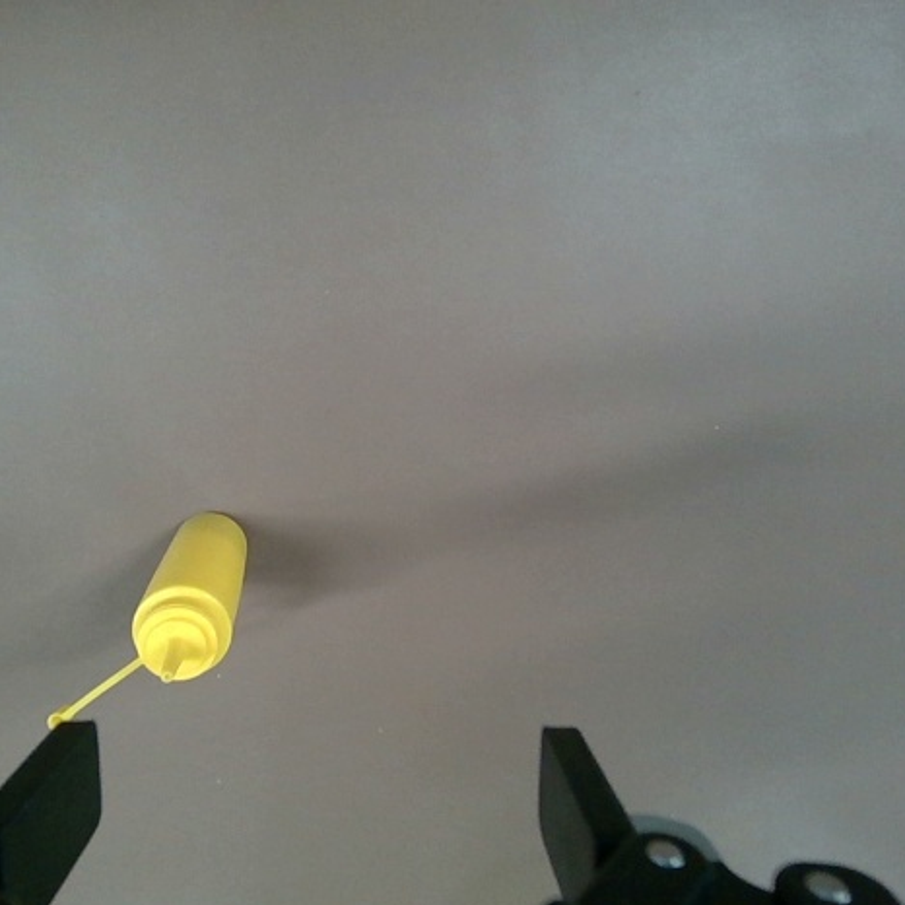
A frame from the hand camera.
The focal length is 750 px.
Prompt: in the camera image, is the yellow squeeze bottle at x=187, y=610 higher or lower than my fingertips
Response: Higher

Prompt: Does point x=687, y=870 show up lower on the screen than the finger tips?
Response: Yes

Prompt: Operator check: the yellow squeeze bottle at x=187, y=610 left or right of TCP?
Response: Left

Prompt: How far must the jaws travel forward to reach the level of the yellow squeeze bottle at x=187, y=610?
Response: Approximately 18.9 cm

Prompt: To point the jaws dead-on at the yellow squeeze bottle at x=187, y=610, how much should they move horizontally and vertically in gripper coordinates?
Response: 7.6 cm left / 2.9 cm down

